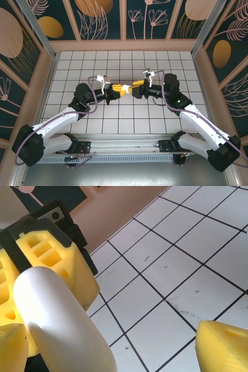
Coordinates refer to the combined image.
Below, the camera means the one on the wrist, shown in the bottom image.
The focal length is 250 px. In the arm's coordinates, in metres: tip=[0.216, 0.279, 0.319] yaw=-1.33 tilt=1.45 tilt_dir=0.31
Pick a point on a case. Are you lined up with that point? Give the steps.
Case: at (64, 332)
Going straight down, the gripper lands at: (111, 336)
Error right in the image ~ -0.010 m
Error up in the image ~ -0.003 m
Image right, in the arm's axes = (cos(yaw), sin(yaw)) = (cos(-1.33), sin(-1.33)) = (0.238, -0.971)
Image up, in the arm's axes = (-sin(yaw), cos(yaw)) = (0.971, 0.238)
Move = error right * image right + error up * image up = -0.010 * (0.238, -0.971) + (-0.003) * (0.971, 0.238) = (-0.005, 0.009) m
Target = tip + move = (0.216, 0.279) + (-0.005, 0.009) = (0.211, 0.288) m
Distance to move = sqrt((-0.005)**2 + 0.009**2) = 0.010 m
Lined up (within 0.02 m)? 0.010 < 0.02, so yes
